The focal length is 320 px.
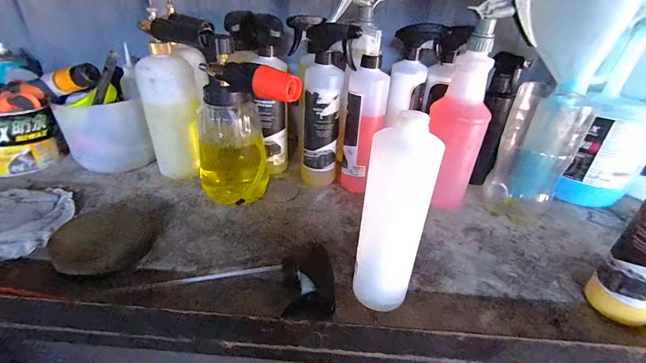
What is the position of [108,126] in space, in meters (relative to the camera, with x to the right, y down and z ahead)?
(-0.364, -0.094, 0.548)

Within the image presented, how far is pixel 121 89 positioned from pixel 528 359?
0.701 metres

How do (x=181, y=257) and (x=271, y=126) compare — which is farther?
(x=271, y=126)

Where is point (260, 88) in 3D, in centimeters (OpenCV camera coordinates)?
(-7.7, -11.5, 39.8)

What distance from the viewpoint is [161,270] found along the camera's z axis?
38.1cm

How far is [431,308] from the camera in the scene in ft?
1.188

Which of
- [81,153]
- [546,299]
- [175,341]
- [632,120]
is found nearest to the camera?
[175,341]

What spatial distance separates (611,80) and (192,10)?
71.0 cm

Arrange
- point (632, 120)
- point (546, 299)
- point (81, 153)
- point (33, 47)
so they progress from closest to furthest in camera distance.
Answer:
1. point (546, 299)
2. point (632, 120)
3. point (81, 153)
4. point (33, 47)

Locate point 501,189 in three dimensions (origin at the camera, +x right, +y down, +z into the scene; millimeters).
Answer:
(305, 14, 552)

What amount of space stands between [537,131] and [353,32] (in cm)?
33.4

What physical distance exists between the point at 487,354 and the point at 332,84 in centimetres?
38.7

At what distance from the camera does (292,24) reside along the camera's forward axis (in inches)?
19.92

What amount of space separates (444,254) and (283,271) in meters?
0.218

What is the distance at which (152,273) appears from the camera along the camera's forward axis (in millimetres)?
379

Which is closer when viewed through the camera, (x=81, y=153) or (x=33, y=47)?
(x=81, y=153)

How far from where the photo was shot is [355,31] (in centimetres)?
43.0

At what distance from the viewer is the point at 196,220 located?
47.2 cm

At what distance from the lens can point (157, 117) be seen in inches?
20.42

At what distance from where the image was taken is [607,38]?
0.443 m

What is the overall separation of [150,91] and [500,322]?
1.824ft

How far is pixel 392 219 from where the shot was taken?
0.304 meters

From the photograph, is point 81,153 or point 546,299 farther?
point 81,153
